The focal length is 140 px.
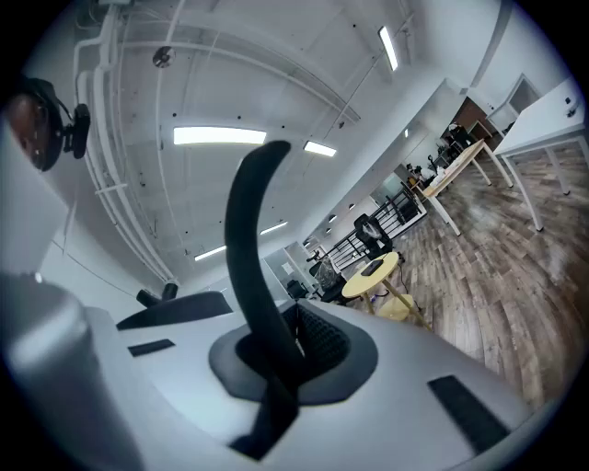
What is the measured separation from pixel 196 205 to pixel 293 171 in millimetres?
3031

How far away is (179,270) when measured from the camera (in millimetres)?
3799

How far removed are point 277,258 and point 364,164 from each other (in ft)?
15.426

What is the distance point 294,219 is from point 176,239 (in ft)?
15.784

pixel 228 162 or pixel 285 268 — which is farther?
pixel 285 268

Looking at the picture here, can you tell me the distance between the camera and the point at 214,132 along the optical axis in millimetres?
1299

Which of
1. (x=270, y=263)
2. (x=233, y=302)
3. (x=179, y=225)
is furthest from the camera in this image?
(x=270, y=263)

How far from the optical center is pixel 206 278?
13.646 ft

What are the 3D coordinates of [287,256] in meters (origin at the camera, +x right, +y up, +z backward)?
(-0.317, -1.062, -5.965)

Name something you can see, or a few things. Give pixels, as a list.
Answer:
- thin curved handle [254,230]

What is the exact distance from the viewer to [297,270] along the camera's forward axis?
569.8 centimetres

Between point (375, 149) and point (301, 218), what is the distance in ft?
13.158

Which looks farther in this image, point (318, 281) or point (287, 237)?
point (287, 237)

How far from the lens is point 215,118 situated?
1.742 metres

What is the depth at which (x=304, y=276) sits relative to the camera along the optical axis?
5.534 metres

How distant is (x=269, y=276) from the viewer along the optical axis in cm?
499.3

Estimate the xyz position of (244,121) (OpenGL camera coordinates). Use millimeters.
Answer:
(-941, 2054, -2093)

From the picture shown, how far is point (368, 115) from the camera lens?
10.061 feet
